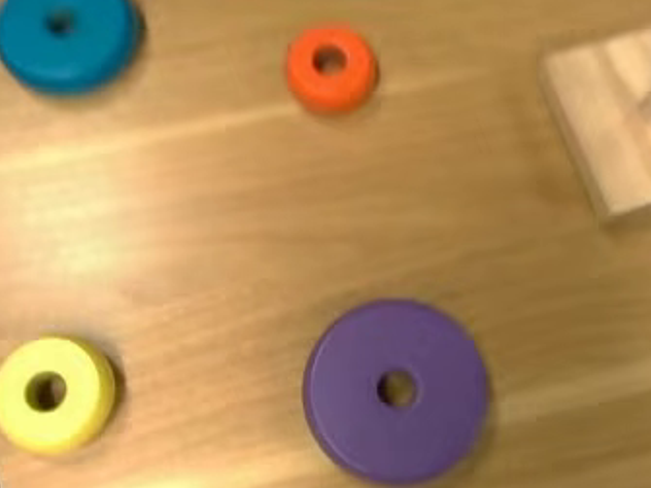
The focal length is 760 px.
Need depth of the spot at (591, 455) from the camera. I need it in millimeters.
around 321mm

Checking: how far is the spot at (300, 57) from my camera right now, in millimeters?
around 358mm

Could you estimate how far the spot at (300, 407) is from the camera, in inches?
around 12.9in

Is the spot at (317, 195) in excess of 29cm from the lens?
yes

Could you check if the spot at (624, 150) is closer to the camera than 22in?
yes

